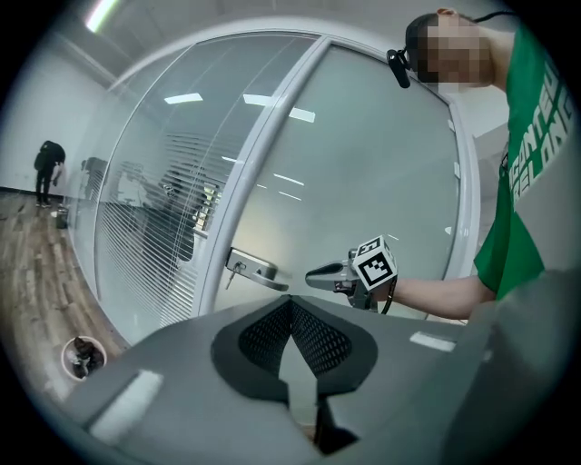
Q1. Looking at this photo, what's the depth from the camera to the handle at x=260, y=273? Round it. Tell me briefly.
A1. The handle at x=260, y=273 sits about 17 in away.

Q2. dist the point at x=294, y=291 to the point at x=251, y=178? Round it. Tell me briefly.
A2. I'd say 16 in.

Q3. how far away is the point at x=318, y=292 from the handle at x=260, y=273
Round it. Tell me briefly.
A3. That's roughly 8 in.

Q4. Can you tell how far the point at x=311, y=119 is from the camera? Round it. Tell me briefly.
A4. The depth is 16 in.

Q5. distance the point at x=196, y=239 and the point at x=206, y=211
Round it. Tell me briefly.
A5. I'd say 4 in.

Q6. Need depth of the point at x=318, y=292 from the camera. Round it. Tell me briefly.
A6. Somewhere near 17 in.

